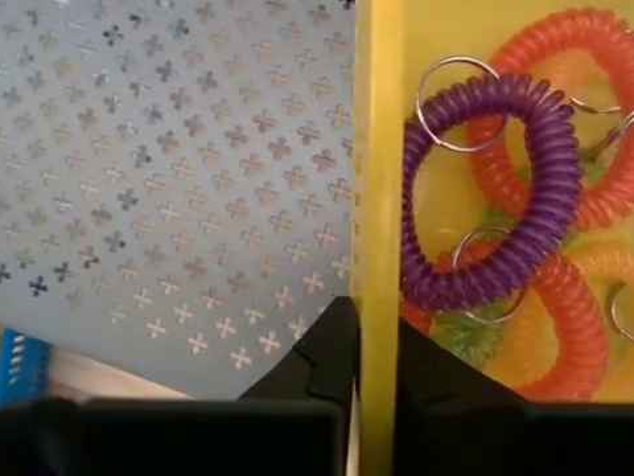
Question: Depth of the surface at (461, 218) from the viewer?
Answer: about 143 mm

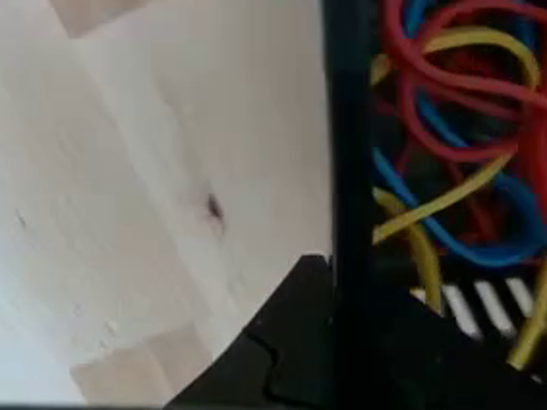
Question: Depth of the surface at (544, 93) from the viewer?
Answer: about 127 mm

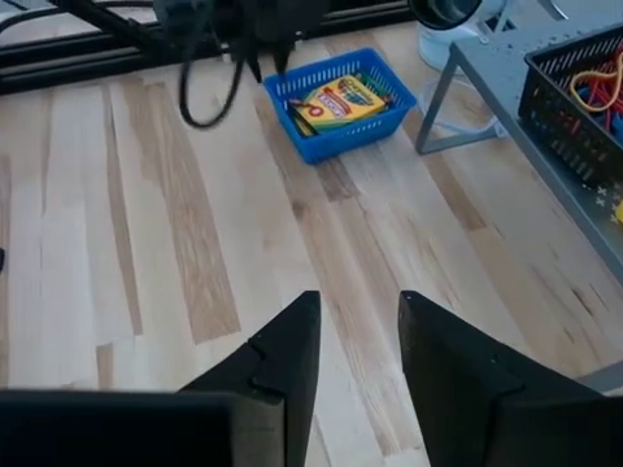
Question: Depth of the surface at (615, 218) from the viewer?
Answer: about 299 mm

